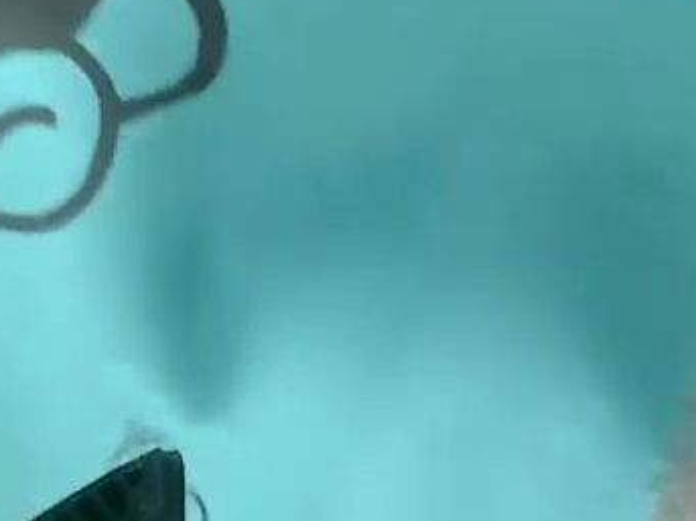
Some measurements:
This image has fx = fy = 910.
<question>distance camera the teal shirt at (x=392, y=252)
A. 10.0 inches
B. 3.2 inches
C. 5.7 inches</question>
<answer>C</answer>
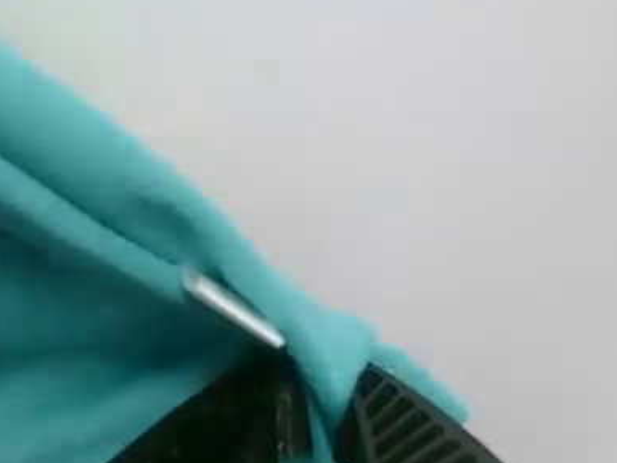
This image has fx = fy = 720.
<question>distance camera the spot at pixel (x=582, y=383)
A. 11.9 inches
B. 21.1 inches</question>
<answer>B</answer>
